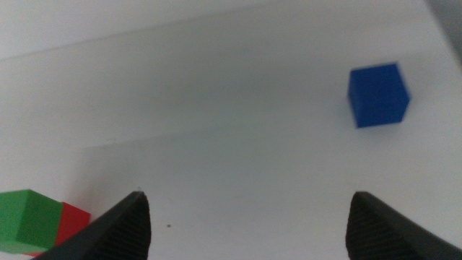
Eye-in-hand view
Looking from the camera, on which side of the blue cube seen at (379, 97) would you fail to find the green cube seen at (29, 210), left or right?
right
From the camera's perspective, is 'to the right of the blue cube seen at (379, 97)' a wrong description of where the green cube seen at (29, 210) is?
yes
